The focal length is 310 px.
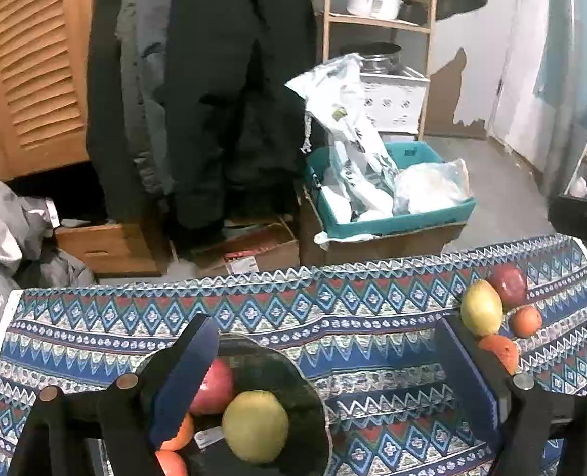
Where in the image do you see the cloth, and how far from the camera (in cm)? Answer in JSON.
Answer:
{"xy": [377, 327], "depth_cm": 38.2}

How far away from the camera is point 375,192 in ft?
2.09

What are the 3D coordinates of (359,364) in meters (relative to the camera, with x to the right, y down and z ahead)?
(0.075, 0.148, 0.337)

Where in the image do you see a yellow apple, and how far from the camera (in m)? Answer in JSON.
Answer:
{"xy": [256, 425], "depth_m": 0.255}

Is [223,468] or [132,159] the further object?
[132,159]

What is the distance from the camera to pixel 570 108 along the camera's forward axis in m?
0.96

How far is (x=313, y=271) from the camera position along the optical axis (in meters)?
0.44

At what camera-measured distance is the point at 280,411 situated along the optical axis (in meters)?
0.27

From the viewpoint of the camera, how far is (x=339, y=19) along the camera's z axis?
24.07 inches

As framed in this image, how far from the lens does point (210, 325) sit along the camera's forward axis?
106mm

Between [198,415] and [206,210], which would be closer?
[198,415]

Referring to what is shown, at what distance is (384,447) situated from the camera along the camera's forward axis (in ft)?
0.85

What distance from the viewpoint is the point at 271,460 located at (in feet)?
0.83

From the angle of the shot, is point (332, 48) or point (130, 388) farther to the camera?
point (332, 48)

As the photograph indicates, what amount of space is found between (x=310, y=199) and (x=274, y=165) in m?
0.11

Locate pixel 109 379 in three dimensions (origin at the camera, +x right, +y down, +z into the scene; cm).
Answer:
(-25.6, 19.1, 33.8)

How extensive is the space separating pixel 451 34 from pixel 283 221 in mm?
1412

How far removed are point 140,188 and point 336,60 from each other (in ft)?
1.56

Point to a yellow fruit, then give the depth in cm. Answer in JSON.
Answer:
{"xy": [481, 306], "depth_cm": 34.8}

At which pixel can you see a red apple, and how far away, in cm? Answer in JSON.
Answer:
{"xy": [215, 385], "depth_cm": 29.0}

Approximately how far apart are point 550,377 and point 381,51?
0.90 meters
